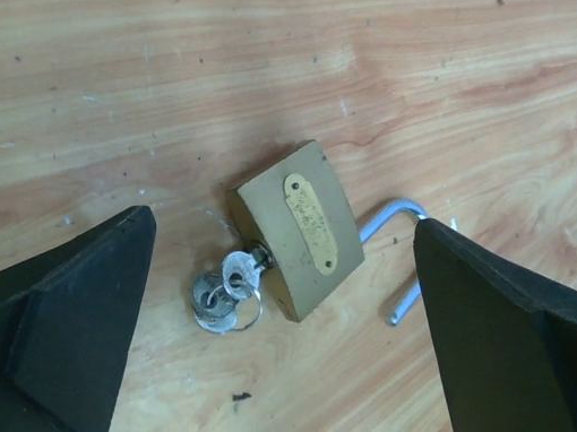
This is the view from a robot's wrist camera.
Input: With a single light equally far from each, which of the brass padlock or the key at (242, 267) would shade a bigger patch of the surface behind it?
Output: the brass padlock
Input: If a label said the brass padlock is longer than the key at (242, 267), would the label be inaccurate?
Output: no
